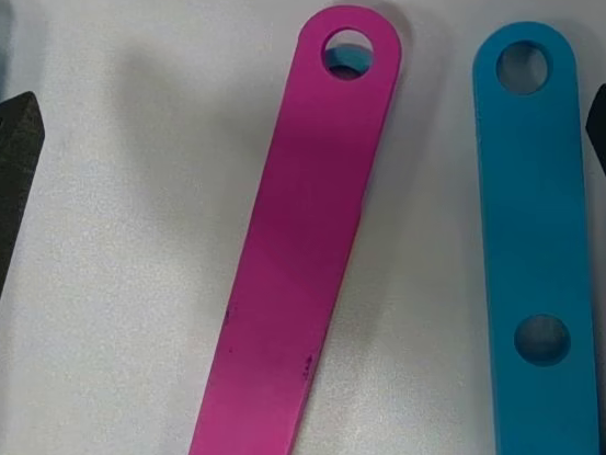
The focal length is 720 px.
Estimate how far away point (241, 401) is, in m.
0.14
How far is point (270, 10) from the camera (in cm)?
14.6
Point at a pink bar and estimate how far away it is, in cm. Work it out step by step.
Location: (306, 213)
Edges: (241, 255), (340, 282)
Size in pixels = sqrt((340 - 241)**2 + (282 - 255)**2) = 103 px
Physical size ~ 2.0 cm
Distance = focal length * physical size / size in pixels = 720 * 2.0 / 103 = 14.0 cm
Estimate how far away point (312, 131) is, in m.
0.13
